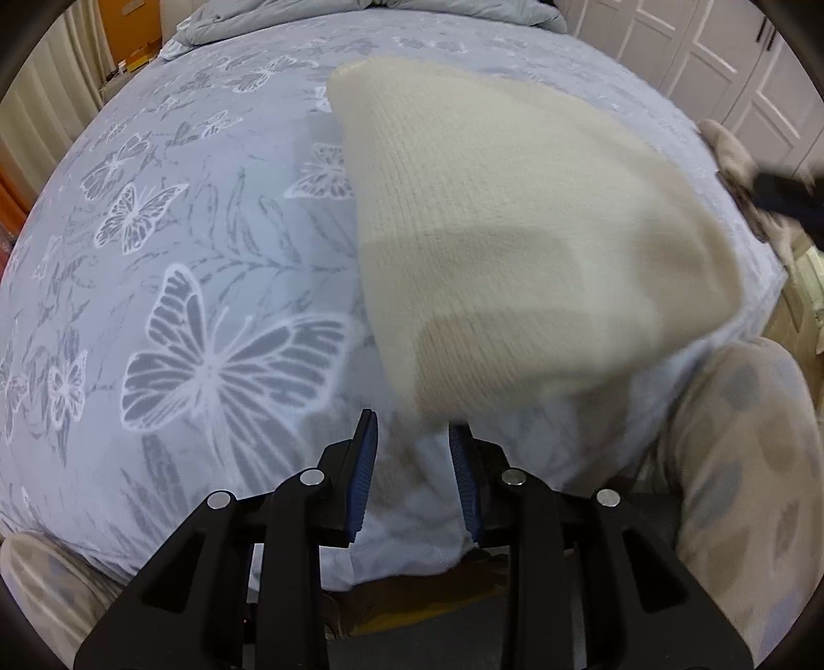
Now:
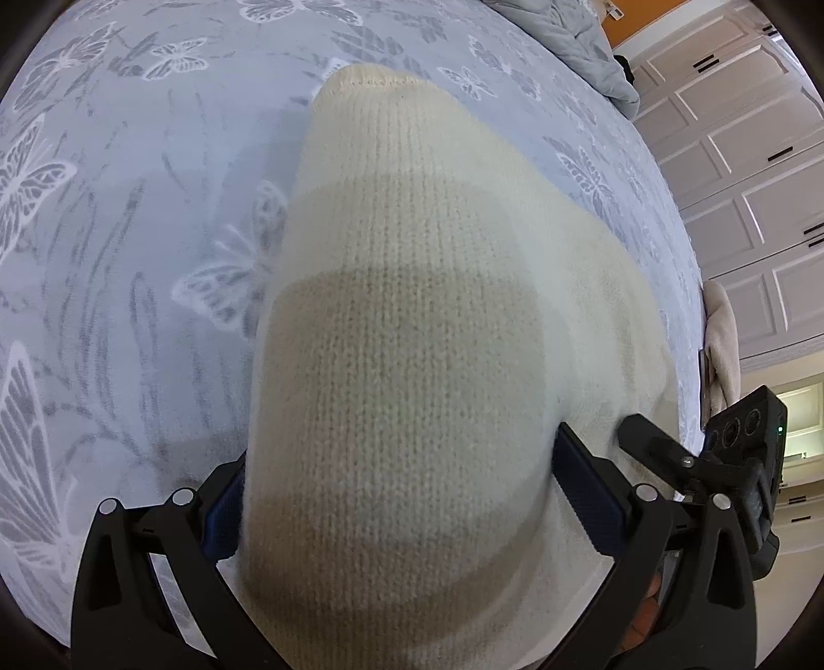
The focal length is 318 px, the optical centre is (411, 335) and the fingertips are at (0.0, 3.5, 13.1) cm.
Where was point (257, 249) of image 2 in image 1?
[326, 165]
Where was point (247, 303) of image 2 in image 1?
[330, 184]
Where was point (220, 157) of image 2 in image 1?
[283, 143]
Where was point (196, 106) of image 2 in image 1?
[251, 133]
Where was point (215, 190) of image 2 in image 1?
[289, 155]
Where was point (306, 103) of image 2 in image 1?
[317, 110]
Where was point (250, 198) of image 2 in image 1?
[311, 151]
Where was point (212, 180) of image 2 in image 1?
[286, 152]
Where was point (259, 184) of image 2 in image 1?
[313, 145]
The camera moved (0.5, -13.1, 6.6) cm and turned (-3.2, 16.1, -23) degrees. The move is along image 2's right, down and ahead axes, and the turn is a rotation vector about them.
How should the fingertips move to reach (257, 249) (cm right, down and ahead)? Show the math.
In image 1: (326, 165)
Lens distortion: too large to triangulate
Depth: about 12.1 cm
Right of the camera: about -6.5 cm
Down from the camera: about -3.7 cm
Offset = (right, down, depth) - fingertips = (-6.5, -3.7, 12.1) - (0.0, 3.5, 13.1) = (-6.5, -7.2, -1.0) cm
Between the fingers? no
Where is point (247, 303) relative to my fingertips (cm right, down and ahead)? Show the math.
In image 1: (330, 184)
Lens distortion: too large to triangulate
Depth: about 11.5 cm
Right of the camera: about -6.6 cm
Down from the camera: about -1.3 cm
Offset = (right, down, depth) - fingertips = (-6.6, -1.3, 11.5) - (0.0, 3.5, 13.1) = (-6.6, -4.8, -1.6) cm
Between the fingers? no
